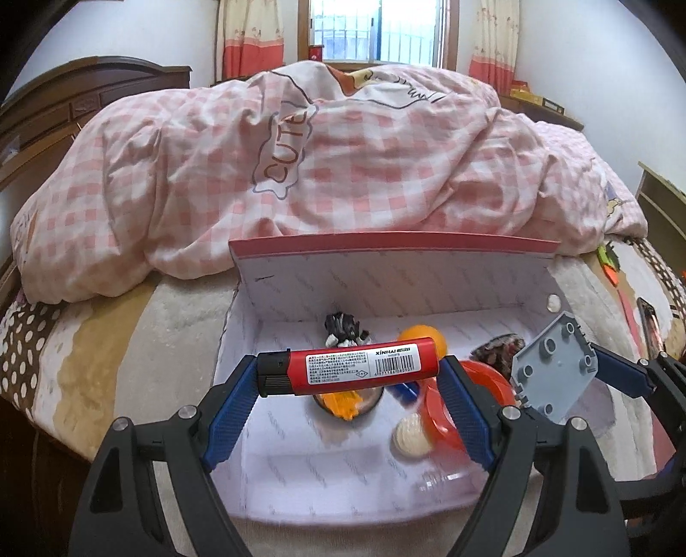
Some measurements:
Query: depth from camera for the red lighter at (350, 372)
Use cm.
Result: 10.8 cm
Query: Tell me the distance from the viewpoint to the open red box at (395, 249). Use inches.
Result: 7.1 in
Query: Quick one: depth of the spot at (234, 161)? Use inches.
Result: 9.7 in
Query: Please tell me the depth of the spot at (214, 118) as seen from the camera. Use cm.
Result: 22.1 cm
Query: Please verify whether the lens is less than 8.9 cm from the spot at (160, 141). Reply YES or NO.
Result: NO
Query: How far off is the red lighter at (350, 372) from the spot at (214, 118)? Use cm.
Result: 29.5 cm
